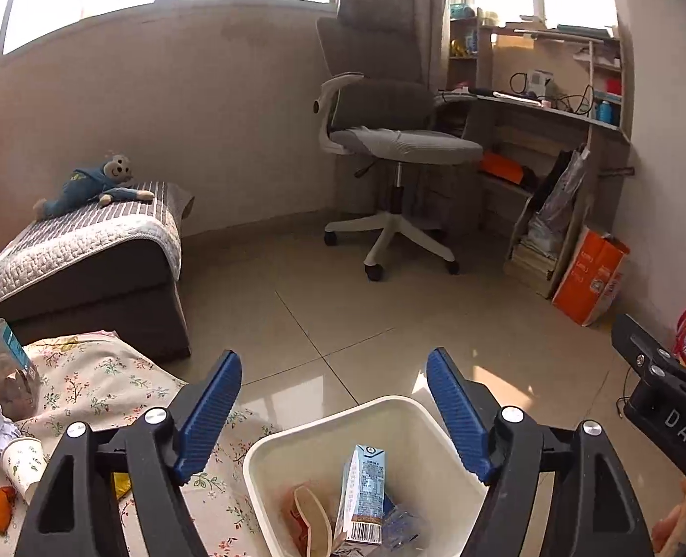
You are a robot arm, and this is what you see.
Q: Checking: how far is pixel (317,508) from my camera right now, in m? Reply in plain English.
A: 0.337 m from the camera.
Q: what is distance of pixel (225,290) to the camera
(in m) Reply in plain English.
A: 0.966 m or so.
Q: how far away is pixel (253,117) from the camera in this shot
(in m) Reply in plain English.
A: Approximately 1.043 m.
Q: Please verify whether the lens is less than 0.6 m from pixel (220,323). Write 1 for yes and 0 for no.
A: 0
